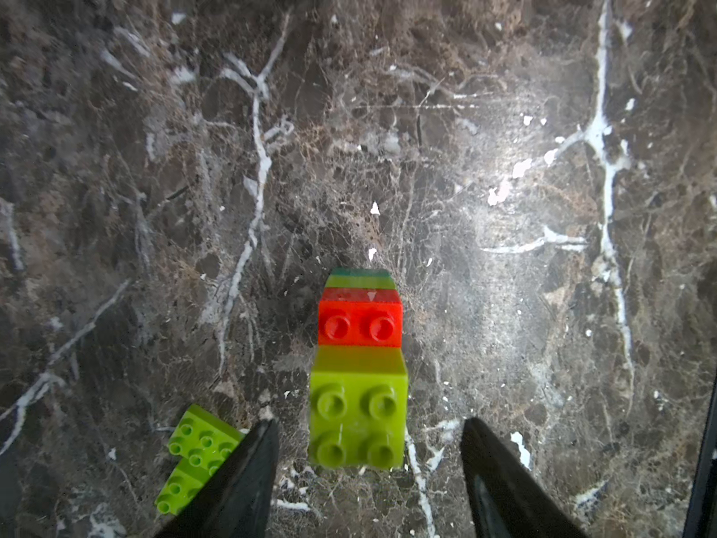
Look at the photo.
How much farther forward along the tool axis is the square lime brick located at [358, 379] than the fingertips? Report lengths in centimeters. Around 0.7 cm
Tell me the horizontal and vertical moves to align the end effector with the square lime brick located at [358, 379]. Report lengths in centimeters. Left by 0.2 cm and up by 1.3 cm
